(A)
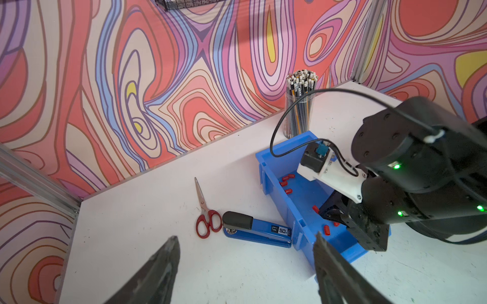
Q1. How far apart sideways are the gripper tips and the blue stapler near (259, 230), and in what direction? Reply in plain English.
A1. I'd say 0.031 m right.

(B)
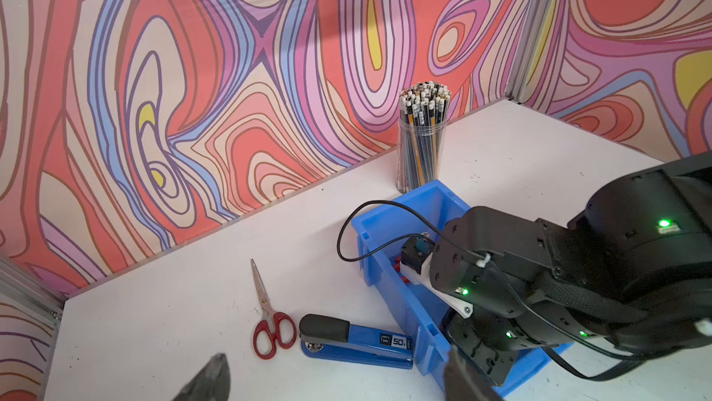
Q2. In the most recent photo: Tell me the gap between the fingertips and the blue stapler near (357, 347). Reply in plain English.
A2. 0.274 m from the fingertips.

